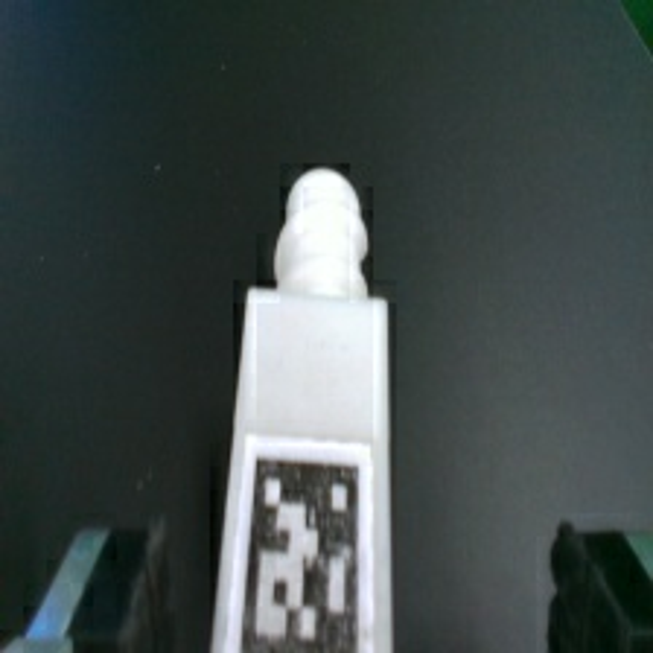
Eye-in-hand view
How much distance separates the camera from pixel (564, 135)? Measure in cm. Pixel (564, 135) sits about 15.2 cm away.
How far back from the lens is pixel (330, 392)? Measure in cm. Pixel (330, 392) sits about 9.0 cm away.
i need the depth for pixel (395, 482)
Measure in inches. 4.6 in.
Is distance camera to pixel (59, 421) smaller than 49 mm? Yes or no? no
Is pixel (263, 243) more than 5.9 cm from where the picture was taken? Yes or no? yes
